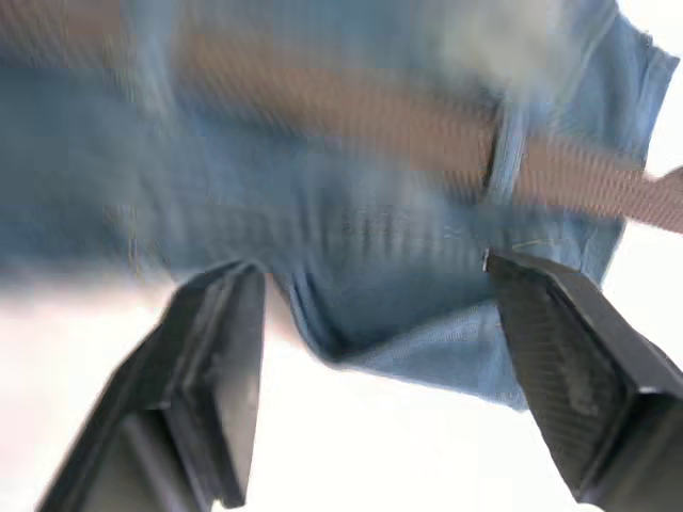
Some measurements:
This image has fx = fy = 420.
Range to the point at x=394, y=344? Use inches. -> 5.8 inches
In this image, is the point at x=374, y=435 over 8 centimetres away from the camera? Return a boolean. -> True
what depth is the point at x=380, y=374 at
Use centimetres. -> 14.8 centimetres
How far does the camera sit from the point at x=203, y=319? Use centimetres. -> 6.7 centimetres
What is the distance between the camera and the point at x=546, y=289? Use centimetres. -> 7.2 centimetres
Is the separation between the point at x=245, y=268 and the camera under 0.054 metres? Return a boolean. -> False
